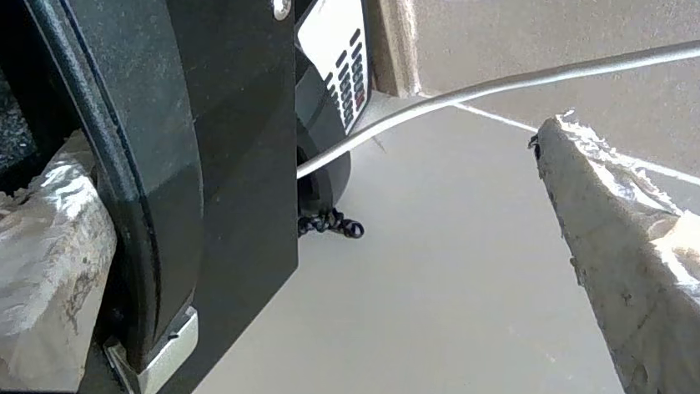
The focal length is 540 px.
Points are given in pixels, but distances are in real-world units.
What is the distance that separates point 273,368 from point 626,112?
378 mm

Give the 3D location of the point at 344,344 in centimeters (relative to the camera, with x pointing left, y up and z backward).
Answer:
(0.7, -12.7, -47.2)

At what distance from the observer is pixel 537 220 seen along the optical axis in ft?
1.586

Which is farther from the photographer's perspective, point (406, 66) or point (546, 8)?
point (406, 66)

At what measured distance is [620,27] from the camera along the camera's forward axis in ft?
1.339

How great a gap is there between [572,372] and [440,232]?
0.486ft

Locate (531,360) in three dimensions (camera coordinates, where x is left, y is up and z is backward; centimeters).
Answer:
(-13.9, -12.7, -44.3)

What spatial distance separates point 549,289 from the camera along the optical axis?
0.460m

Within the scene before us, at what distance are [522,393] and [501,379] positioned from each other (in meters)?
0.018

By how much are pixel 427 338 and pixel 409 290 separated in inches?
1.68

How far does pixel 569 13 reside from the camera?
419 mm

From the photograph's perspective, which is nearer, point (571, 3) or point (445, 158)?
point (571, 3)

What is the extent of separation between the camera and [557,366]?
43.7 cm

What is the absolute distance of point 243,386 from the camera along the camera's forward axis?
18.61 inches

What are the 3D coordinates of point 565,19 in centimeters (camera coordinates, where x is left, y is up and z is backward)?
(-16.5, 13.7, -42.7)

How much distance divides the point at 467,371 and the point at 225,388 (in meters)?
0.207

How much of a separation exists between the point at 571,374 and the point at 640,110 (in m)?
0.225

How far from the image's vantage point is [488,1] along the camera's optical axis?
449mm

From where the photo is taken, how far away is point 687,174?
50.4 centimetres

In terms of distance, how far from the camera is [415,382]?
452 millimetres
